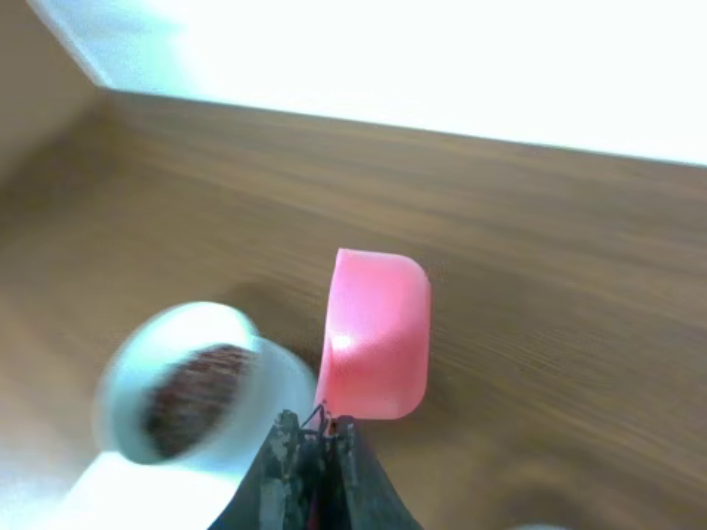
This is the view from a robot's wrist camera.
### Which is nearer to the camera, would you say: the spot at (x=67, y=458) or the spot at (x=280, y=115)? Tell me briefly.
The spot at (x=67, y=458) is nearer the lens.

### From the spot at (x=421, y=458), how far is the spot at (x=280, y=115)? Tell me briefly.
roughly 0.491 m

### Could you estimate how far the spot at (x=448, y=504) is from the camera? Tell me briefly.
It's about 0.298 m away.

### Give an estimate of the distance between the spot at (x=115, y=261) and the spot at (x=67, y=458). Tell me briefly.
0.241 m or so.

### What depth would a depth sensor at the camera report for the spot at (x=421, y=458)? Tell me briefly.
Around 0.320 m.

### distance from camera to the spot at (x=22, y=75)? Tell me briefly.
0.866 m, roughly.

